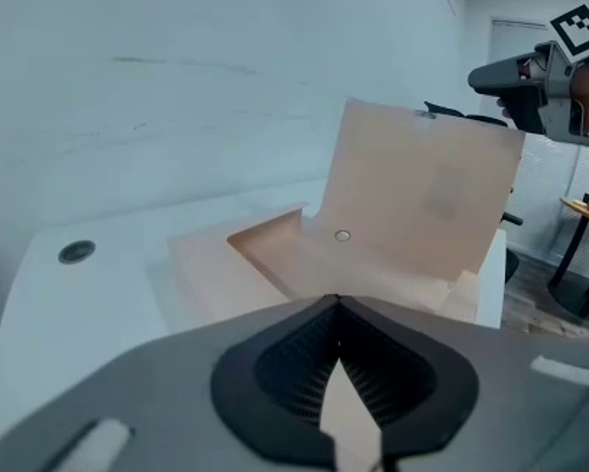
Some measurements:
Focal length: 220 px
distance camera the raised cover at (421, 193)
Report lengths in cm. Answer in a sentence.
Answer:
The distance from the camera to the raised cover at (421, 193) is 30.7 centimetres.
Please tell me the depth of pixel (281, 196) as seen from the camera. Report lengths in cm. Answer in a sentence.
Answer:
Pixel (281, 196) lies at roughly 59.5 centimetres from the camera.
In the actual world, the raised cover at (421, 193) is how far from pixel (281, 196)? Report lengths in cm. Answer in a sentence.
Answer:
The estimated distance from pixel (281, 196) to the raised cover at (421, 193) is 37.8 centimetres.
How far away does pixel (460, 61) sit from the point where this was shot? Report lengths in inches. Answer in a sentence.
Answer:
The camera sees pixel (460, 61) at a depth of 52.8 inches.
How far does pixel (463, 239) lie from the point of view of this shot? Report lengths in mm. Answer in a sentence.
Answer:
Pixel (463, 239) appears at a camera distance of 275 millimetres.
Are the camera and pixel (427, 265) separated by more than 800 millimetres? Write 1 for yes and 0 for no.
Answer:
0
